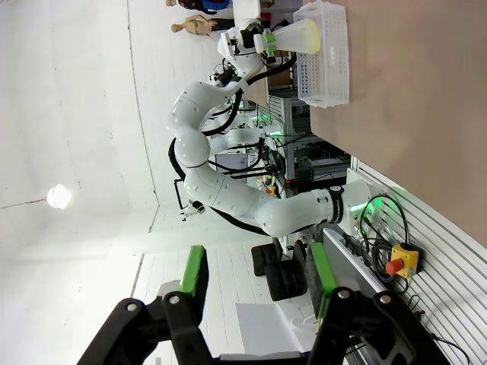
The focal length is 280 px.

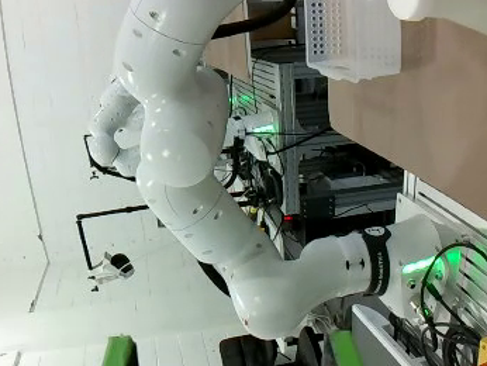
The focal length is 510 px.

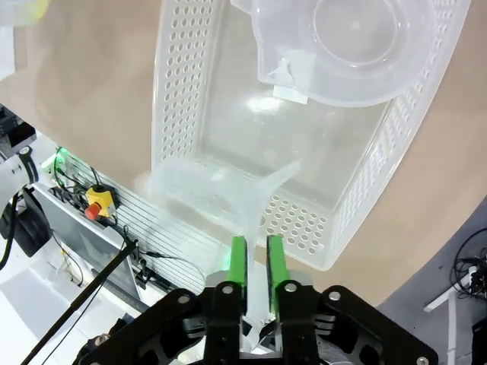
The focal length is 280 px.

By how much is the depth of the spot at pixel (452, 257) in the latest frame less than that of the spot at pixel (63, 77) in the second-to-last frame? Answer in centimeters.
259

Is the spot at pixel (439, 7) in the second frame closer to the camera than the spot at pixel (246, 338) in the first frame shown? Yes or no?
yes

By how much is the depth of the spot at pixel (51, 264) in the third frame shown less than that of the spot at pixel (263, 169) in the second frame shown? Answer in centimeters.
103

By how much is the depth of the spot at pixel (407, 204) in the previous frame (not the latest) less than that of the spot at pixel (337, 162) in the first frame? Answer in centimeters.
125

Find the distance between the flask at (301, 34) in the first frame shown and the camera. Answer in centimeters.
65

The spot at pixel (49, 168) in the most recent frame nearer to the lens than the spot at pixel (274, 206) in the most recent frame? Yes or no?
no

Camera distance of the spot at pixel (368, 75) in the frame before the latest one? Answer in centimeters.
70

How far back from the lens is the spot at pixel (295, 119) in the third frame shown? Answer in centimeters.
28

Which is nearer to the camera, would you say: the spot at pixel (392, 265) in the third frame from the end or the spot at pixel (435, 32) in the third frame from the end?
spot at pixel (435, 32) in the third frame from the end

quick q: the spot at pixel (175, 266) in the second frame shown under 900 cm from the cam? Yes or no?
yes

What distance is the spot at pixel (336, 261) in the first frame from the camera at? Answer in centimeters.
108

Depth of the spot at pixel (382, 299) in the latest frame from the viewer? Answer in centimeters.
35

